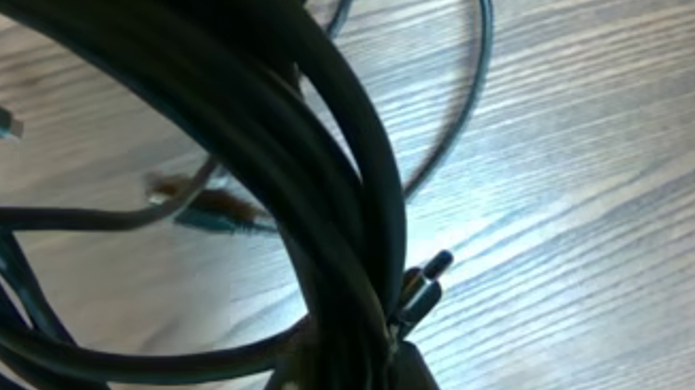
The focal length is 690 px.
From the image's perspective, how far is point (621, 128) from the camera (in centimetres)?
32.9

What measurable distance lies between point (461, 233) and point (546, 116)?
0.234ft

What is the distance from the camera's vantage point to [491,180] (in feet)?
1.099

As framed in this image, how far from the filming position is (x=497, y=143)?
0.327m

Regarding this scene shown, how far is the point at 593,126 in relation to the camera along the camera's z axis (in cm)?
32.8

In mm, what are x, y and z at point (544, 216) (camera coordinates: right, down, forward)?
(99, 10, 347)

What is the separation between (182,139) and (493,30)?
148mm

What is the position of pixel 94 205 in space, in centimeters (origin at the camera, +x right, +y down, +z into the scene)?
(-11.6, 0.4, 32.5)

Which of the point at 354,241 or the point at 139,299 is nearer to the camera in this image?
the point at 354,241

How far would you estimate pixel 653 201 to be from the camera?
34.8 centimetres

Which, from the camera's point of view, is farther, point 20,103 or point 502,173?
point 502,173

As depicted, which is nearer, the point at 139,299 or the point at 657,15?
the point at 657,15

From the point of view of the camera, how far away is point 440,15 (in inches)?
11.73

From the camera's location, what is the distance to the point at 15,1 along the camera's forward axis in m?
0.074

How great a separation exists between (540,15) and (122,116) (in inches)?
7.51

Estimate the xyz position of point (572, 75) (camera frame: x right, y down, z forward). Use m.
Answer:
(0.105, -0.056, 0.315)

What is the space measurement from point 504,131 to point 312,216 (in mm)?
250

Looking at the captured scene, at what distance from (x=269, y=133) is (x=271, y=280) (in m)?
0.269

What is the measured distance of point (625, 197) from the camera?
13.62 inches

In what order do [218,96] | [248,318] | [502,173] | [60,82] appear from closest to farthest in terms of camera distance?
[218,96] < [60,82] < [502,173] < [248,318]

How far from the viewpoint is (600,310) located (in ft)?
1.230

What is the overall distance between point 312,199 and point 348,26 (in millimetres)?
221

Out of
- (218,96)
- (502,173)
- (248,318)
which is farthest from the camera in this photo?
(248,318)
